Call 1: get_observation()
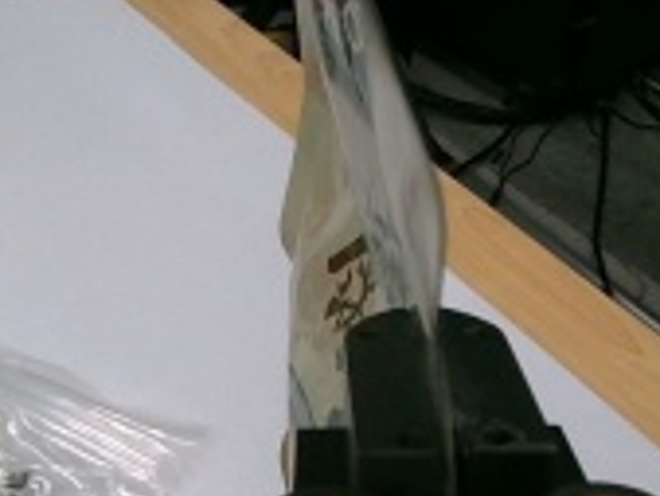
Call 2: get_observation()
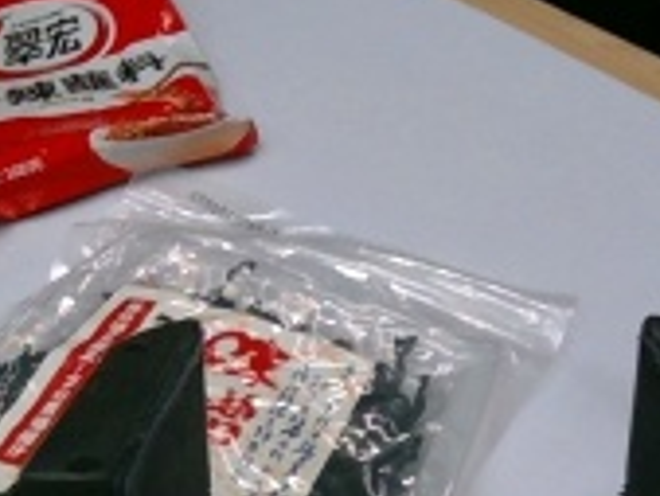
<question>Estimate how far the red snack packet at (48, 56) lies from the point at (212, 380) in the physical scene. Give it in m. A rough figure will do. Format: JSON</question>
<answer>{"value_m": 0.27}</answer>
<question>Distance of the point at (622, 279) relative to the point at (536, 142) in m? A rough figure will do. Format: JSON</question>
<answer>{"value_m": 0.10}</answer>
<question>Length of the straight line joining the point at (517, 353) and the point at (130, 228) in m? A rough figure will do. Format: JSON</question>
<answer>{"value_m": 0.16}</answer>
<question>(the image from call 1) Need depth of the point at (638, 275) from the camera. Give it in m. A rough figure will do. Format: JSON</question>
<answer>{"value_m": 1.48}</answer>
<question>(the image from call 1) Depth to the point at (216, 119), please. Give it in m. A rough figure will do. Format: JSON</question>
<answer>{"value_m": 0.53}</answer>
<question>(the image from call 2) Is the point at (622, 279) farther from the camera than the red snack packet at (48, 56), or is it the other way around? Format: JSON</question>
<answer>{"value": "red snack packet at (48, 56)"}</answer>
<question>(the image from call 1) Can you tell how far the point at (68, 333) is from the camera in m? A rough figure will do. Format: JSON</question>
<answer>{"value_m": 0.40}</answer>
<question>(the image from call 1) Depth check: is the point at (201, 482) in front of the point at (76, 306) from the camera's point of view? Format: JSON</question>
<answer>{"value": true}</answer>
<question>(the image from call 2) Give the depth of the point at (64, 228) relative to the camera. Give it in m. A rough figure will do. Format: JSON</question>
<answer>{"value_m": 0.37}</answer>
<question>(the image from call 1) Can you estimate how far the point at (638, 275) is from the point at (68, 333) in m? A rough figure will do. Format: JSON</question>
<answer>{"value_m": 1.27}</answer>
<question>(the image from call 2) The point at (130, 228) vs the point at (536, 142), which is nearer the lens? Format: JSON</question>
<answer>{"value": "point at (130, 228)"}</answer>
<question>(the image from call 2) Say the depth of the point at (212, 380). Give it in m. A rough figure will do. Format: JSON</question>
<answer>{"value_m": 0.27}</answer>
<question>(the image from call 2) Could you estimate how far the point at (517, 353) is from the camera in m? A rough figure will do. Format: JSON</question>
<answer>{"value_m": 0.31}</answer>
